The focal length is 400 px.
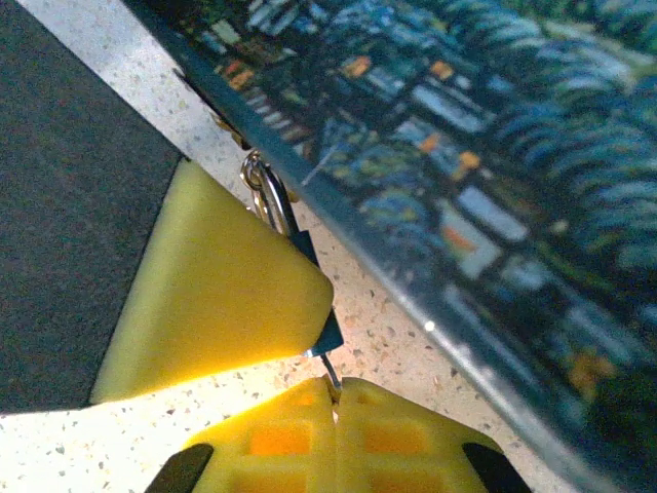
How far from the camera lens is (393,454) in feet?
0.199

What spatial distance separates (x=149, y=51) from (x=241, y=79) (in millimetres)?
182

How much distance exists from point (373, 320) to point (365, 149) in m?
0.081

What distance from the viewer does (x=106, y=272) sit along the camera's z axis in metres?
0.046

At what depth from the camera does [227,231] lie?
5.3 centimetres

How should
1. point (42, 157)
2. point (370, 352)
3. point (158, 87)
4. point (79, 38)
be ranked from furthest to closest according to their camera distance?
1. point (79, 38)
2. point (158, 87)
3. point (370, 352)
4. point (42, 157)

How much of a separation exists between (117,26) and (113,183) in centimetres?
24.1

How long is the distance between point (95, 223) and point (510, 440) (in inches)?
4.26

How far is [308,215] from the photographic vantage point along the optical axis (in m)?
0.146

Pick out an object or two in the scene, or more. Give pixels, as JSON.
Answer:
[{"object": "small silvery ring", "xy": [256, 185]}]

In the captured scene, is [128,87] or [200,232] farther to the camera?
[128,87]

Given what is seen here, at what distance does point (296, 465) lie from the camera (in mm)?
59

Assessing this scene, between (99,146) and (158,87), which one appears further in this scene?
(158,87)

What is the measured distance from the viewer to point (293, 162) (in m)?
0.057

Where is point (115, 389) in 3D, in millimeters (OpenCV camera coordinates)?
(-26, 17, 48)

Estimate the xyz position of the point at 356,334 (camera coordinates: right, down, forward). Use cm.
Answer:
(0.8, 2.6, 12.6)

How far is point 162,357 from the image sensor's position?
5.0 cm

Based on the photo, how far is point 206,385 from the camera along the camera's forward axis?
137 mm
